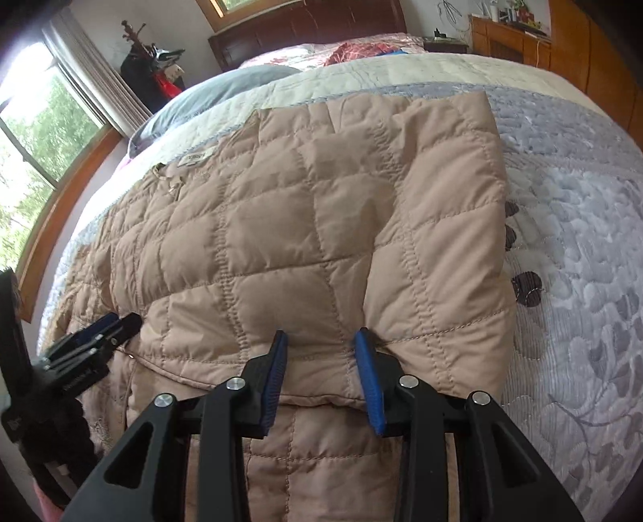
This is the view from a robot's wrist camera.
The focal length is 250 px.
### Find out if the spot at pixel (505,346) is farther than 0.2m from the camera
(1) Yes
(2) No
2

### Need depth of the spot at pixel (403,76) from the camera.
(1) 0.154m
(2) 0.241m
2

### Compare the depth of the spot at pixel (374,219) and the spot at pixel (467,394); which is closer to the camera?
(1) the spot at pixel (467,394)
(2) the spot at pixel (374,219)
1

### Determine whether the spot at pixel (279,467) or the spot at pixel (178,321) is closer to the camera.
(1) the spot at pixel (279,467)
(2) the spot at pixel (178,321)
1

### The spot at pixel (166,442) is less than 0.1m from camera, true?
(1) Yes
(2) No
1

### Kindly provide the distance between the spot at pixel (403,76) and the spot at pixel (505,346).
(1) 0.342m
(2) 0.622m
1

